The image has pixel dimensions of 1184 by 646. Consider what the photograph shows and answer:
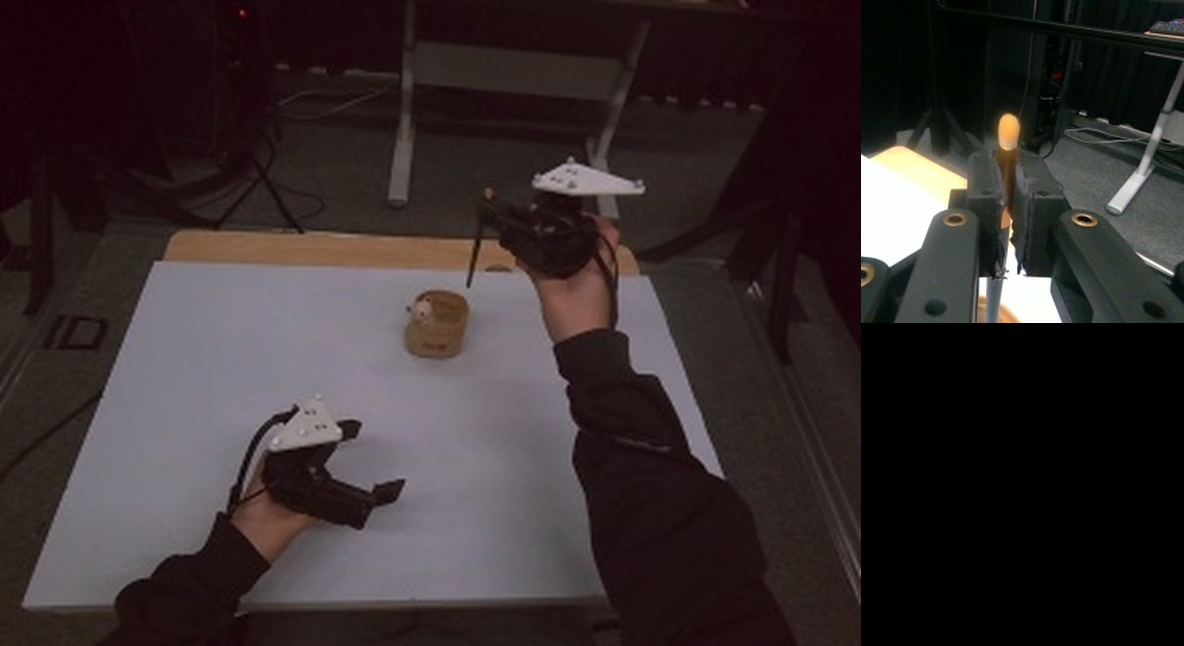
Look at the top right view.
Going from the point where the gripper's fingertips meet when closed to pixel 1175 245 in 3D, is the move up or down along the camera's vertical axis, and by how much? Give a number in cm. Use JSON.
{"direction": "down", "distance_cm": 33.6}

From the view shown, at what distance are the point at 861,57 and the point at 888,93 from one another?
220 mm

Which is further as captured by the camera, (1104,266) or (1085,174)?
(1085,174)

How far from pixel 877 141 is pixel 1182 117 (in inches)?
54.92

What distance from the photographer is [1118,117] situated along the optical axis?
2094 mm

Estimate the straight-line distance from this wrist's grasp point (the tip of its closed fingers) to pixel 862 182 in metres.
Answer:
0.475

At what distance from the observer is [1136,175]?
1.609m

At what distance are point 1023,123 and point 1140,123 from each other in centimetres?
86.8

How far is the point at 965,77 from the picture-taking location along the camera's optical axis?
1.402 metres

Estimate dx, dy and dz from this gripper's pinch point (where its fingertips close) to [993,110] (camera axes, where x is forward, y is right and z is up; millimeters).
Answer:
(1368, -140, 262)

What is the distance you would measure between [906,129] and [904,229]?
1164mm

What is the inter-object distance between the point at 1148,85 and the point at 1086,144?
1.644ft

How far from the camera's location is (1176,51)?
2.811ft

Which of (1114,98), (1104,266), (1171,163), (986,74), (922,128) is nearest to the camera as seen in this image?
(1104,266)

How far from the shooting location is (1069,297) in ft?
0.231

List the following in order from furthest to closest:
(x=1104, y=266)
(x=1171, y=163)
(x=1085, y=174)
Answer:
(x=1171, y=163), (x=1085, y=174), (x=1104, y=266)

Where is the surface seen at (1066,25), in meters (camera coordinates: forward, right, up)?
(0.943, 0.132, 0.426)

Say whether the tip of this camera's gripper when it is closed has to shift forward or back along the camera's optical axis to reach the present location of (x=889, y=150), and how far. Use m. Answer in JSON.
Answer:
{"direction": "forward", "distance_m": 0.503}

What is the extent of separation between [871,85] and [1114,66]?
147.7 cm

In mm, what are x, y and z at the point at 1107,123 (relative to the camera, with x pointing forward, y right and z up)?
(2175, 584, 269)

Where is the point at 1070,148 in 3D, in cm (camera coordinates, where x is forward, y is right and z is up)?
(186.5, 28.1, 7.8)

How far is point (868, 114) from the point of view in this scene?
118.9cm

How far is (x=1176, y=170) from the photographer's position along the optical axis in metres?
1.773

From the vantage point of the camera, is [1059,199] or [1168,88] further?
[1168,88]

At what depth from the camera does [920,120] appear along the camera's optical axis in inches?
58.86

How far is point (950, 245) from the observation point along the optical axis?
5.9 cm

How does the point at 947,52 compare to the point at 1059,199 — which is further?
the point at 947,52
